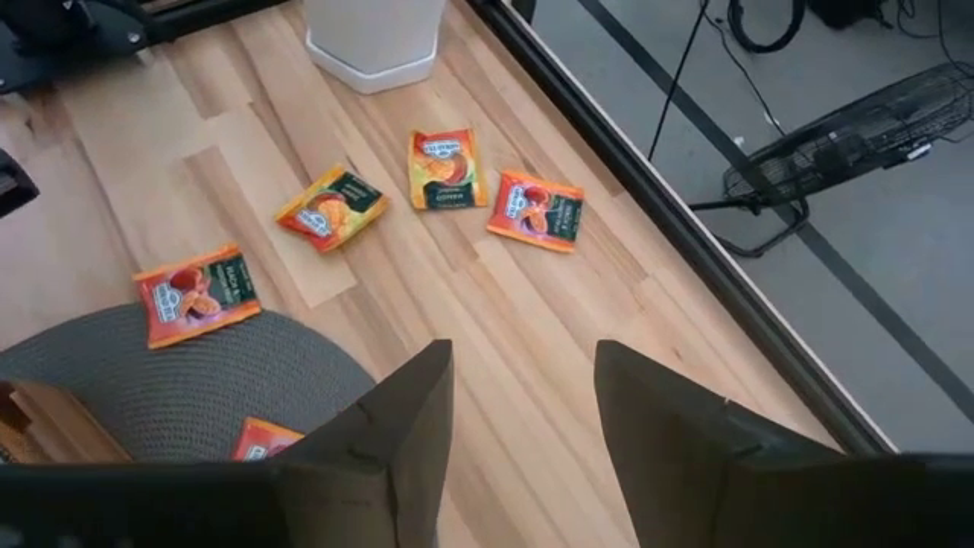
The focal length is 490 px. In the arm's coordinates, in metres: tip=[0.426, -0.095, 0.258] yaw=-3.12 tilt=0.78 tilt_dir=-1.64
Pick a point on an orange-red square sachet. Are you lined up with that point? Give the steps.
Orange-red square sachet: at (536, 218)
Going straight down, the gripper lands at: (463, 454)
Gap right in the picture ~ 0.059 m
Gap up in the picture ~ 0.194 m
Picture right, in the arm's axes = (cos(yaw), sin(yaw)) = (cos(-3.12), sin(-3.12)) = (-1.000, -0.022)
Picture up, in the arm's axes = (-sin(yaw), cos(yaw)) = (0.022, -1.000)
Move = gap right * picture right + gap up * picture up = 0.059 * (-1.000, -0.022) + 0.194 * (0.022, -1.000) = (-0.055, -0.195) m
Target = tip + move = (0.426, -0.095) + (-0.055, -0.195) = (0.371, -0.290) m
Distance to move = sqrt((-0.055)**2 + (-0.195)**2) = 0.203 m
Lined up (within 0.02 m)? 0.203 >= 0.02, so no
